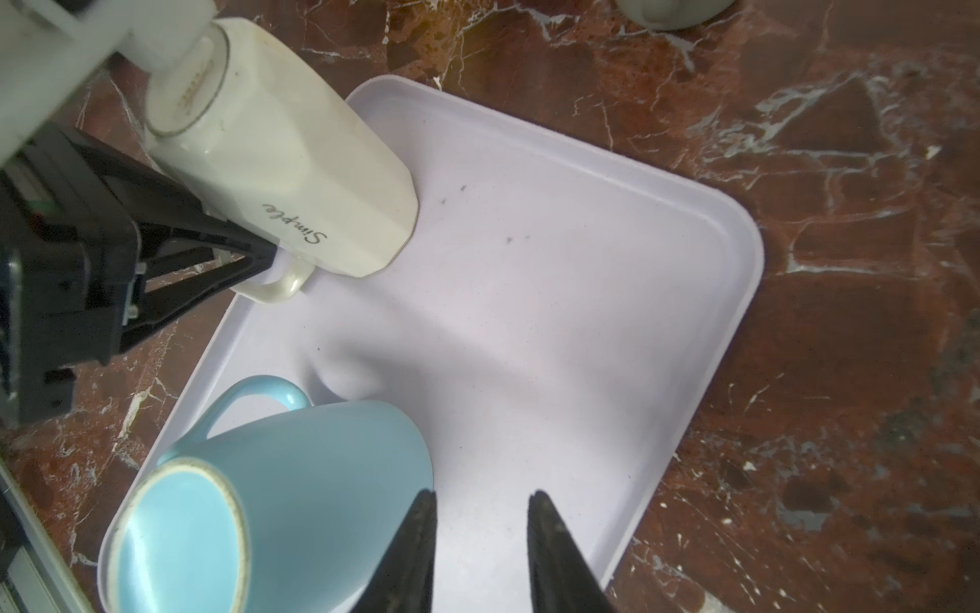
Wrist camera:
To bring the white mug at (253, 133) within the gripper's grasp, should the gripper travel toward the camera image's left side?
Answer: yes
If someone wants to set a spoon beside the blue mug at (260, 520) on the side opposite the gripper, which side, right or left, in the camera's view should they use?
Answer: left
